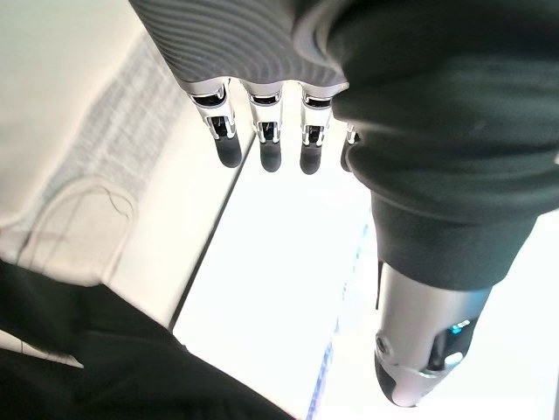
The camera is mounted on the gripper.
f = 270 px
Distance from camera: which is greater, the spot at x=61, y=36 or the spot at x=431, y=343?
The spot at x=61, y=36.
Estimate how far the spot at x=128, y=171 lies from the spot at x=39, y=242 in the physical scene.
0.401 meters.
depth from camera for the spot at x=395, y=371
0.100 meters.
